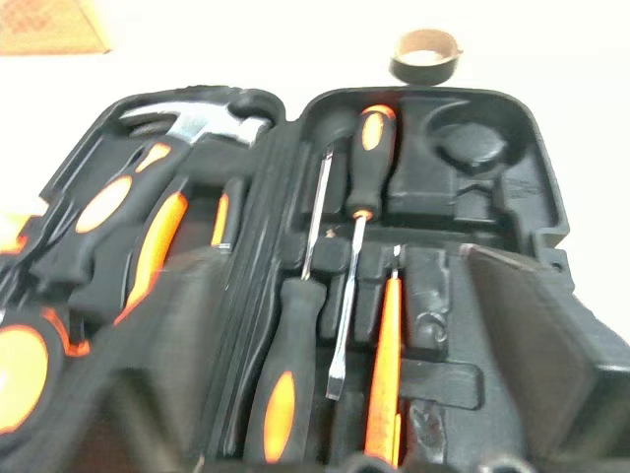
What's the z-distance of the black screwdriver handle at <372, 145> from the camera? Roughly is fine. 0.22 m
Set the gripper width for the black screwdriver handle at <372, 145>: how wide is it? Roughly is fine. 0.02 m
